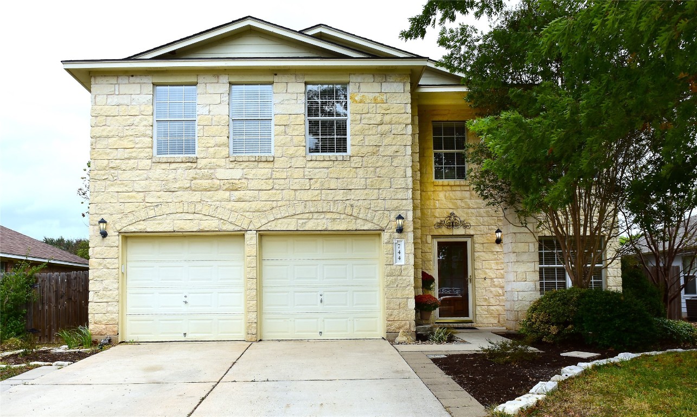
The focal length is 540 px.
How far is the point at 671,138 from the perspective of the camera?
6.12 m

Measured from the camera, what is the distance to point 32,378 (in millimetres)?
8406

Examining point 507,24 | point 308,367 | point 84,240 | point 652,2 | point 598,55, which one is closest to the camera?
point 652,2

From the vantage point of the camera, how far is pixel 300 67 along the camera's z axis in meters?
12.0

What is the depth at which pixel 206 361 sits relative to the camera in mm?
9500

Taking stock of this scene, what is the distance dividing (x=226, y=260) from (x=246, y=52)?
486 cm

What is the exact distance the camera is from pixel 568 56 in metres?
6.79

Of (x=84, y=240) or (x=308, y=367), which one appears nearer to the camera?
(x=308, y=367)

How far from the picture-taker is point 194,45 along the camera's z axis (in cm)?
1239

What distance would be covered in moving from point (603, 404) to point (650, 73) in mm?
3759

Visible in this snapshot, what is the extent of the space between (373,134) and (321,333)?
4594mm

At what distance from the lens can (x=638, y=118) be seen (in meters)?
6.11

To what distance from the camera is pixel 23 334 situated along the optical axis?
1189 centimetres

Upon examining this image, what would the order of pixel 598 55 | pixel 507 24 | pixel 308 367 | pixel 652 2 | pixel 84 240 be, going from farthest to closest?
pixel 84 240
pixel 507 24
pixel 308 367
pixel 598 55
pixel 652 2

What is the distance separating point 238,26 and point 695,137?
9.37m

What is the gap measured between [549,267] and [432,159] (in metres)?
4.04

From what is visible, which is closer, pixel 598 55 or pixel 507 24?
pixel 598 55

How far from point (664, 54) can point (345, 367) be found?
6.20 m

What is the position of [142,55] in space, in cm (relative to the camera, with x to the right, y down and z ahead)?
(-464, -345, 1216)

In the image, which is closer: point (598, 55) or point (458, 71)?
point (598, 55)

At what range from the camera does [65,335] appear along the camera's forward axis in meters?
11.5

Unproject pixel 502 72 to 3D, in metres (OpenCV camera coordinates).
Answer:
(3.34, -2.96, 11.75)

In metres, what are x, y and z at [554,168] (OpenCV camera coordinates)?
(3.43, -0.67, 9.01)
